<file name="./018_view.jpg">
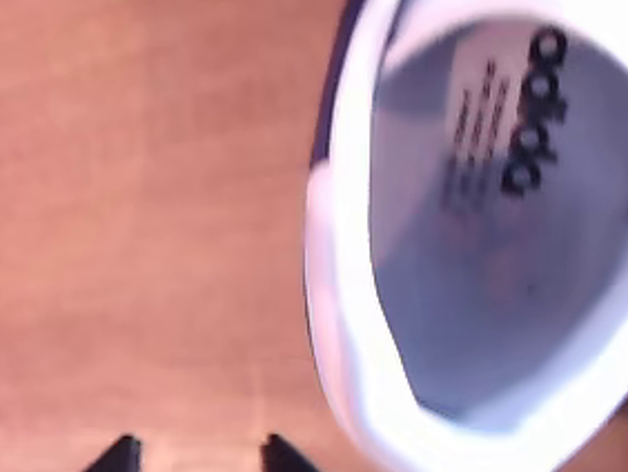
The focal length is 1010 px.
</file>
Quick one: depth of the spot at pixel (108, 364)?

27.8 centimeters

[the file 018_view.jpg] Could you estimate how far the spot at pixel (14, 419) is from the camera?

28.3 centimeters

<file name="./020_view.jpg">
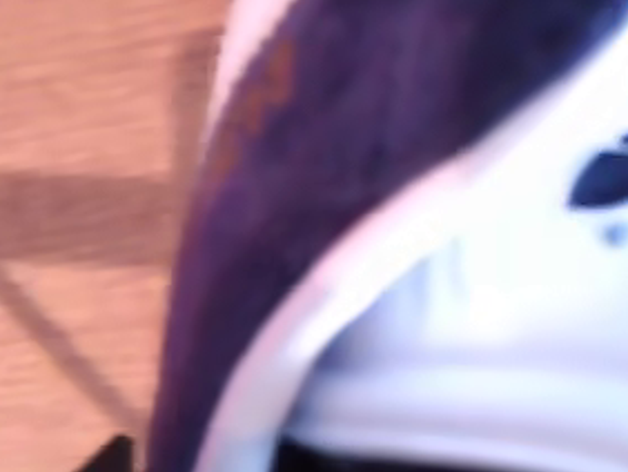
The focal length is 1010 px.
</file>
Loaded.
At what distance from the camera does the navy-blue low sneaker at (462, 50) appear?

6.4 centimeters

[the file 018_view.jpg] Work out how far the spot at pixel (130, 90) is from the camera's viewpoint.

27.7 centimeters

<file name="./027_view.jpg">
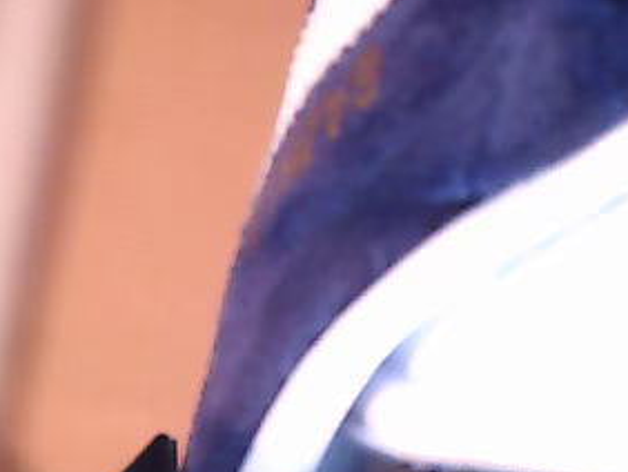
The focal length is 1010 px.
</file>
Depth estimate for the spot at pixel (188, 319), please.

33.8 centimeters

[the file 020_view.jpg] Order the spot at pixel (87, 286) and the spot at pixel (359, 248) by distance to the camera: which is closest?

the spot at pixel (359, 248)

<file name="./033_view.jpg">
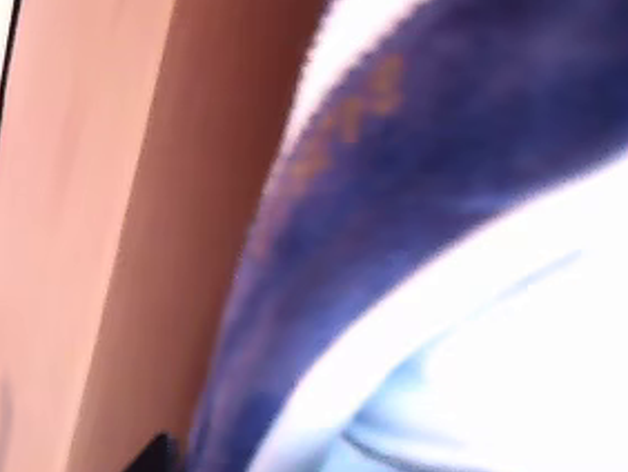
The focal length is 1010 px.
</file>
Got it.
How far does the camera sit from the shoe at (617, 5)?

6.3 centimeters

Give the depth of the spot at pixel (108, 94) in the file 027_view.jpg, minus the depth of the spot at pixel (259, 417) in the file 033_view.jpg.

27.9 centimeters

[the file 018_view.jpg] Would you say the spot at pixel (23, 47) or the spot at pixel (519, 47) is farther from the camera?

the spot at pixel (23, 47)

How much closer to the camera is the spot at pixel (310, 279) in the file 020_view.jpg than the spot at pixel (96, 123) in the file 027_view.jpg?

29.0 centimeters

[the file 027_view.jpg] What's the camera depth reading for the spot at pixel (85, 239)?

35.7 centimeters

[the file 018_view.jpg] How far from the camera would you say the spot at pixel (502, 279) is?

24.3 centimeters

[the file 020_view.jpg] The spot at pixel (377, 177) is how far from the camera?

6.7 centimeters

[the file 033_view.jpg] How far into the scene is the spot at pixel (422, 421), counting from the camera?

7.7 centimeters

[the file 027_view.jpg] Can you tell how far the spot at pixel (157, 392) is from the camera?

34.1 centimeters

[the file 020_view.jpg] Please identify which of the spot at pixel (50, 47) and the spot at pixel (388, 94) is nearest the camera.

the spot at pixel (388, 94)

